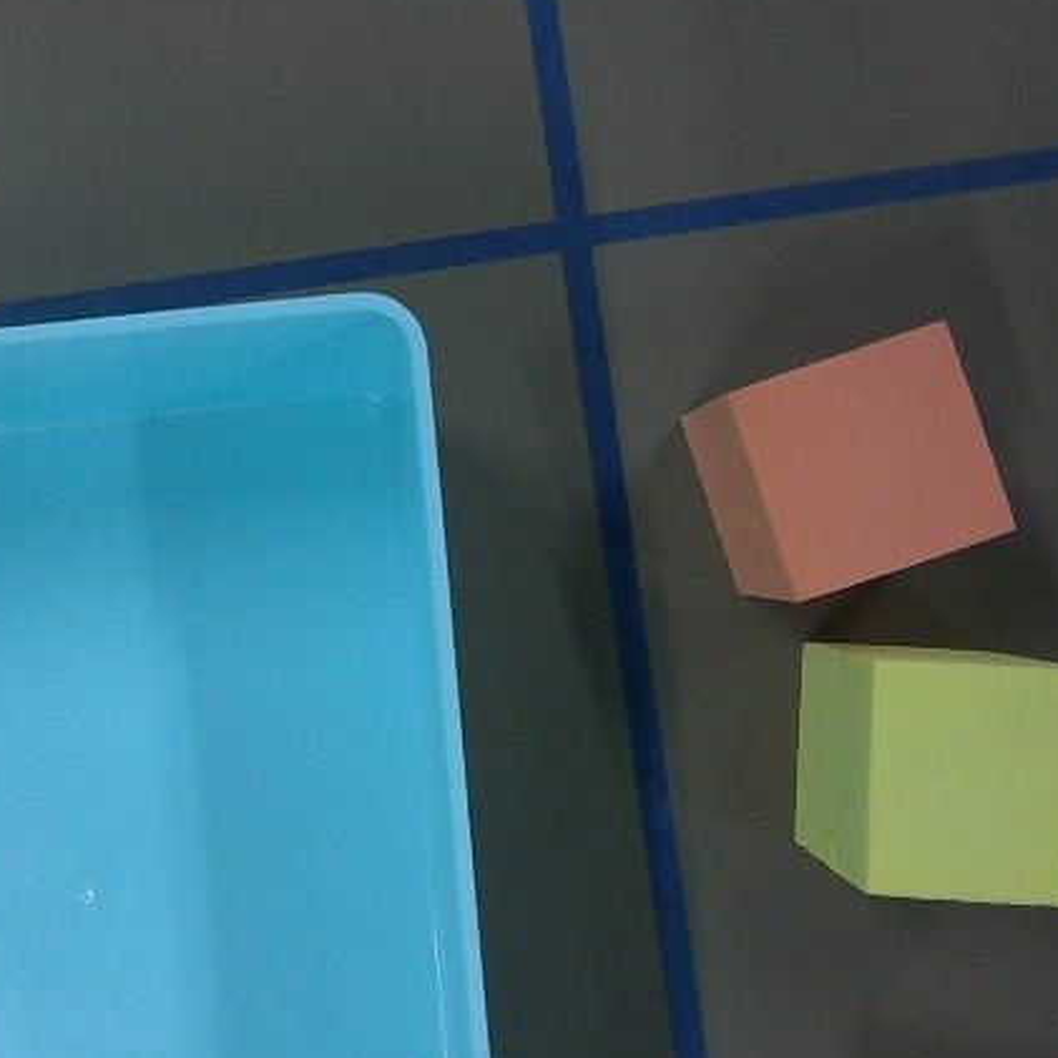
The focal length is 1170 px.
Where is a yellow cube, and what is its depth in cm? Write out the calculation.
Position in the image: (948, 772)
Endpoints: (938, 899), (952, 651)
Size in pixels = sqrt((952 - 938)^2 + (899 - 651)^2) = 248 px
True size: about 6.7 cm
Distance = focal length * true size / size in pixels = 1170 * 6.7 / 248 = 31.6 cm
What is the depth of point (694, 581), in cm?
37.4
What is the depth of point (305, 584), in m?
0.38
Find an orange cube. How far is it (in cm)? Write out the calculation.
Position in the image: (848, 463)
Endpoints: (713, 514), (980, 425)
Size in pixels = sqrt((980 - 713)^2 + (514 - 425)^2) = 281 px
True size: about 7.8 cm
Distance = focal length * true size / size in pixels = 1170 * 7.8 / 281 = 32.5 cm
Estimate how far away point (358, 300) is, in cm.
27.7
